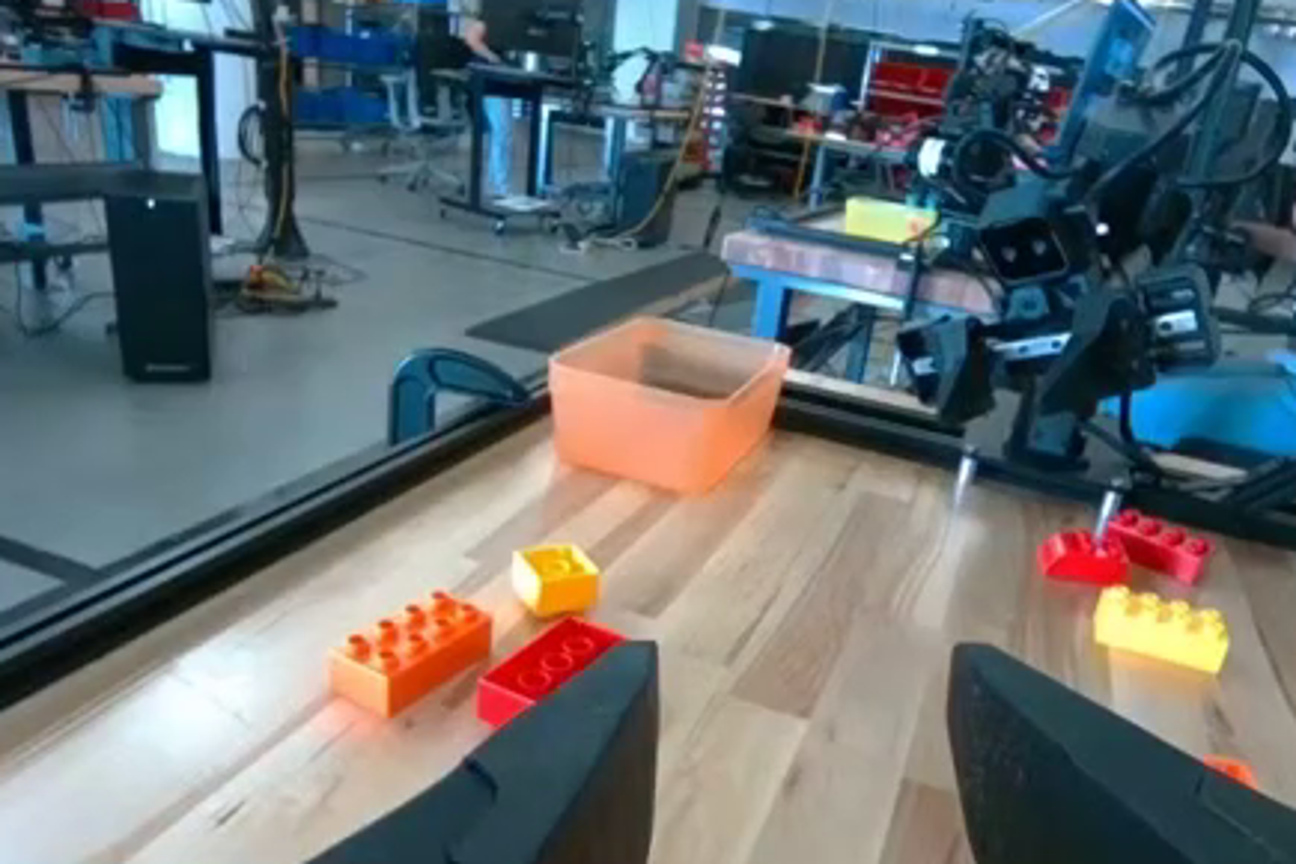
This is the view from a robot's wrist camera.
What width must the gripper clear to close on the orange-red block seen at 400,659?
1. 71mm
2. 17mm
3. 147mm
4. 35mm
4. 35mm

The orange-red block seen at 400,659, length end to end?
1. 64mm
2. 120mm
1. 64mm

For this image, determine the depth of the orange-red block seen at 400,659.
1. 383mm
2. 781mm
1. 383mm

